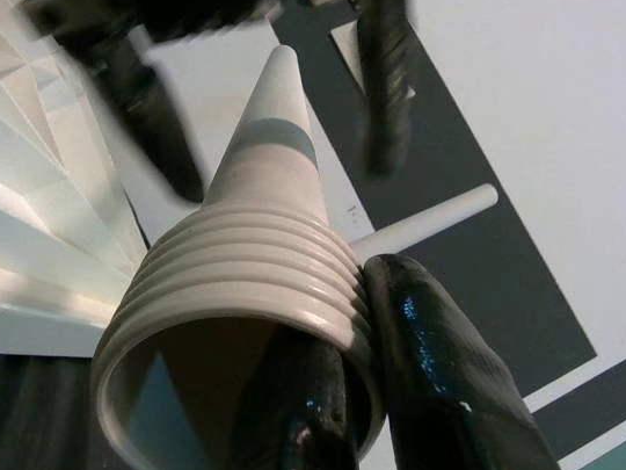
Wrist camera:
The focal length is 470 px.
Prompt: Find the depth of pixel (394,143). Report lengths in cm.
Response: I'd say 14.4cm.

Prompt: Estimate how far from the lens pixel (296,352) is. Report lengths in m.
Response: Close to 0.063m.

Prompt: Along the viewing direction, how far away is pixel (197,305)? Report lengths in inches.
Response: Roughly 2.6in.

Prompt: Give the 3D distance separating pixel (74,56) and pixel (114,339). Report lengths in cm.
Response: Best guess: 9.8cm.

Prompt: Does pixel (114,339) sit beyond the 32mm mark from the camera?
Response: Yep

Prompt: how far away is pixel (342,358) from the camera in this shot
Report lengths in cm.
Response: Its depth is about 6.8cm.

